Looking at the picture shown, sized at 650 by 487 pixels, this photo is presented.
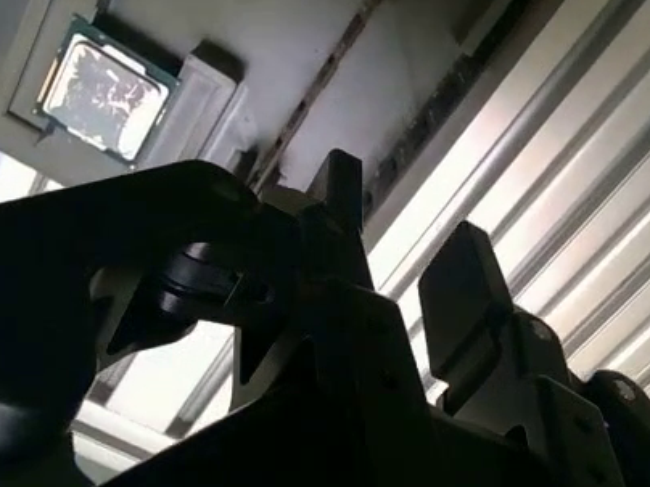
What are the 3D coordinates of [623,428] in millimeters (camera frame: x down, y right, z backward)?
(31, 49, -101)

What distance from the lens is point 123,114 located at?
211 mm

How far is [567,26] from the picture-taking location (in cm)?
20.1

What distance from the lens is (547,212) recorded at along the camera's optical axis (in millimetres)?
236

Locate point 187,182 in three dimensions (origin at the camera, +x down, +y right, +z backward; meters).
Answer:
(-0.010, -0.022, -0.107)

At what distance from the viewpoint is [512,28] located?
0.586 ft

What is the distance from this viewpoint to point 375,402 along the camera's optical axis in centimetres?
7.5

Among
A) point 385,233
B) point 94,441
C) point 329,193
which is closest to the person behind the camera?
point 329,193

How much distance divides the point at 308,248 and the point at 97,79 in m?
0.132

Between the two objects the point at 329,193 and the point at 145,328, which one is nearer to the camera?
the point at 145,328

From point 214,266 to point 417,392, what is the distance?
39mm

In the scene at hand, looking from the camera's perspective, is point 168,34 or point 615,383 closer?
point 615,383

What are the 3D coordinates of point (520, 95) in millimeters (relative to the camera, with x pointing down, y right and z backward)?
(-51, 68, -214)

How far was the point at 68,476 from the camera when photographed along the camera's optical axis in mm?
69

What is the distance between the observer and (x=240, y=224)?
0.346ft

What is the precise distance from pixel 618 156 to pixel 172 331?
18.4 centimetres

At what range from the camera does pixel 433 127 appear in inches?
8.43

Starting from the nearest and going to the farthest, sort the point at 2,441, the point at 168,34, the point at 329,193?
the point at 2,441
the point at 329,193
the point at 168,34

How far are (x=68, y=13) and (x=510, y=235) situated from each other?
170mm

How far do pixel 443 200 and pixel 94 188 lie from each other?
0.160 meters

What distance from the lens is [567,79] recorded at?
21.1 cm

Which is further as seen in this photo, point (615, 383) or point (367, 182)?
point (367, 182)

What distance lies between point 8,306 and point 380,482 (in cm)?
4.6
